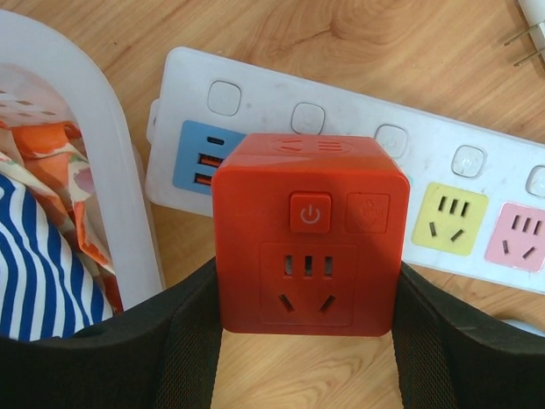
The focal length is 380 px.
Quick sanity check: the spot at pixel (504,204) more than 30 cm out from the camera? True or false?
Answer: false
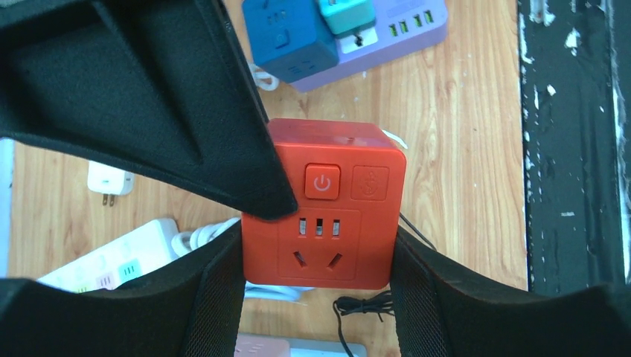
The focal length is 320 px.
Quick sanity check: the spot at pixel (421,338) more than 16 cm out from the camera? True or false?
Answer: false
